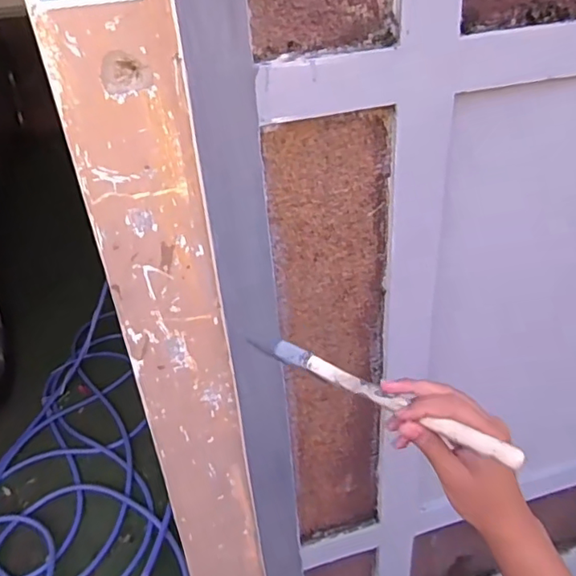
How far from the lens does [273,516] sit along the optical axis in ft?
3.153

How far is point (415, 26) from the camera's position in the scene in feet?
1.880

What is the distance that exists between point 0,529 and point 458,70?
5.439ft

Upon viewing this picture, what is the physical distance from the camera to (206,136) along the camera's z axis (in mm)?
577

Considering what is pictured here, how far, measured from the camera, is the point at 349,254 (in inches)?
28.51

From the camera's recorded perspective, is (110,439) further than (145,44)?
Yes

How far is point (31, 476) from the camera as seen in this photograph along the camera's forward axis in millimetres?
1667

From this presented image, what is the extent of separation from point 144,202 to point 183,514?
0.555m

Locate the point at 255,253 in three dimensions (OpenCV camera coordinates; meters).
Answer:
(-0.040, -0.042, 0.668)

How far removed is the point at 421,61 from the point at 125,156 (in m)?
0.336

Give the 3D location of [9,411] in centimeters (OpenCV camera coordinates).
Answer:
(-94.8, 42.0, 185.2)

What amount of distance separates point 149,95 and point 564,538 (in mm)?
1524

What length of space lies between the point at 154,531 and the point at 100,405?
0.522 m

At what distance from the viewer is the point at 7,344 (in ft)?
6.555

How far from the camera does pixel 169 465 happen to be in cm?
84.5

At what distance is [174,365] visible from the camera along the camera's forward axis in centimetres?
74.3

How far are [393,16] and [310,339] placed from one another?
16.66 inches

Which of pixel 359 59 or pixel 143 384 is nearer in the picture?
pixel 359 59

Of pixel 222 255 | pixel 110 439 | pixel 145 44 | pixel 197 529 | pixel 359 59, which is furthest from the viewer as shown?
pixel 110 439

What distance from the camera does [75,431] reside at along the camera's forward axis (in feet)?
5.855

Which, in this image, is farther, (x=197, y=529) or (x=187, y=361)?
(x=197, y=529)

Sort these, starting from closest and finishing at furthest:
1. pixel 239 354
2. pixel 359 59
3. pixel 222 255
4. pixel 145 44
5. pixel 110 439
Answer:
pixel 145 44
pixel 359 59
pixel 222 255
pixel 239 354
pixel 110 439

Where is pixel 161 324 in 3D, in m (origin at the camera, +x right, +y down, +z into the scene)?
(-0.163, 0.047, 0.702)
